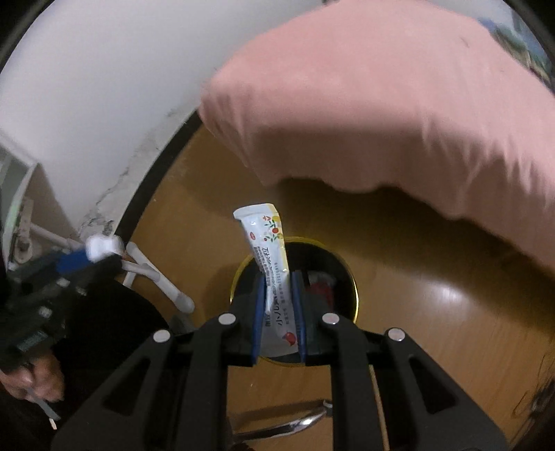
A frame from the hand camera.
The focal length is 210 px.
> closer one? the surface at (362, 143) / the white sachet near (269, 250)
The white sachet near (269, 250).
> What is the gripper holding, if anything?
A slender white printed packet
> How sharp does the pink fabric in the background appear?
Slightly blurred
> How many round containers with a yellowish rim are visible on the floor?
There is one such container on the floor.
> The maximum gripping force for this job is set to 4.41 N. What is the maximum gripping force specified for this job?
4.41 N
